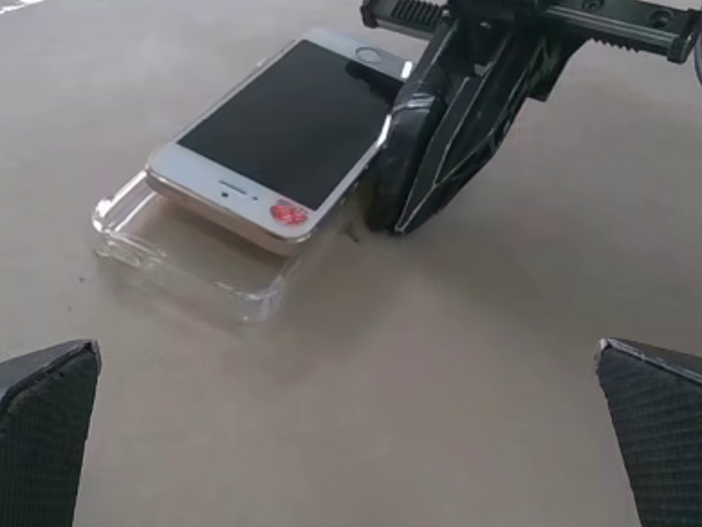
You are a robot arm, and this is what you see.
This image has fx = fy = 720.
From where the picture was taken, pixel (683, 55) is about 21.3 cm away.
The depth at the phone at (278, 130) is 22.8 cm.
The case at (179, 242) lies at roughly 20.0 cm from the camera.
Measured from the camera, the farther of pixel (278, 11) and pixel (571, 36) is pixel (278, 11).
Measured from the camera, pixel (282, 224) is 20.0 cm away.
The image puts pixel (204, 11) at a depth of 30.0 cm.
The distance between the lens and pixel (405, 450) is 16.8 cm.
The distance between the lens and pixel (27, 109) is 22.6 cm.
